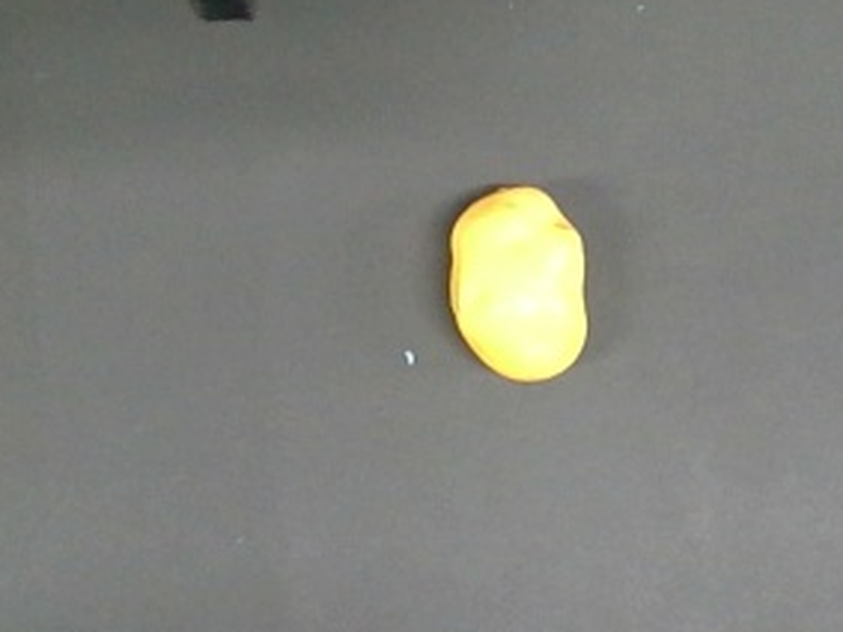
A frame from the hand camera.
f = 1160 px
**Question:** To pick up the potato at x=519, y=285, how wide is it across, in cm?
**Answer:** Close to 6.8 cm.

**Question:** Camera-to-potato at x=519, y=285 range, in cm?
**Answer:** The potato at x=519, y=285 sits about 54.8 cm away.

